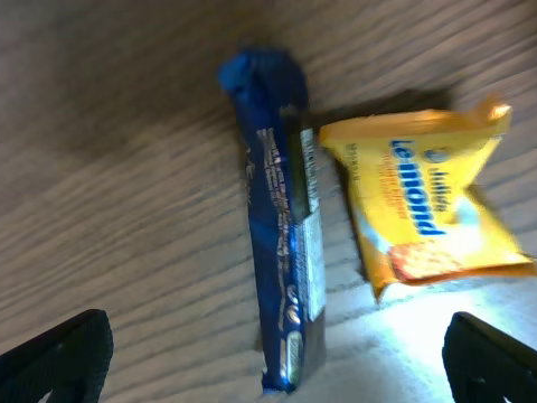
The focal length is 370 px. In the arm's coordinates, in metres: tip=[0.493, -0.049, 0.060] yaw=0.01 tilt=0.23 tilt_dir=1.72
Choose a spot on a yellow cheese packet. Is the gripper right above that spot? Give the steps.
Yellow cheese packet: at (434, 235)
Spot straight below the gripper: (275, 266)
Error right in the image: about 0.058 m
Error up in the image: about 0.013 m
Image right, in the arm's axes = (cos(yaw), sin(yaw)) = (cos(0.01), sin(0.01)) = (1.000, 0.010)
Image up, in the arm's axes = (-sin(yaw), cos(yaw)) = (-0.010, 1.000)
Move = error right * image right + error up * image up = 0.058 * (1.000, 0.010) + 0.013 * (-0.010, 1.000) = (0.058, 0.014) m
New position = tip + move = (0.493, -0.049) + (0.058, 0.014) = (0.551, -0.035) m
Distance to move = sqrt(0.058^2 + 0.014^2) = 0.060 m
Lined up (within 0.02 m)? 0.060 >= 0.02, so no
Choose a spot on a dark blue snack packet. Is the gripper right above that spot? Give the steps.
Dark blue snack packet: at (263, 80)
Spot straight below the gripper: (275, 266)
Error right in the image: about -0.004 m
Error up in the image: about 0.066 m
Image right, in the arm's axes = (cos(yaw), sin(yaw)) = (cos(0.01), sin(0.01)) = (1.000, 0.010)
Image up, in the arm's axes = (-sin(yaw), cos(yaw)) = (-0.010, 1.000)
Move = error right * image right + error up * image up = -0.004 * (1.000, 0.010) + 0.066 * (-0.010, 1.000) = (-0.005, 0.066) m
New position = tip + move = (0.493, -0.049) + (-0.005, 0.066) = (0.488, 0.017) m
Distance to move = sqrt((-0.005)^2 + 0.066^2) = 0.066 m
Lined up (within 0.02 m)? 0.066 >= 0.02, so no
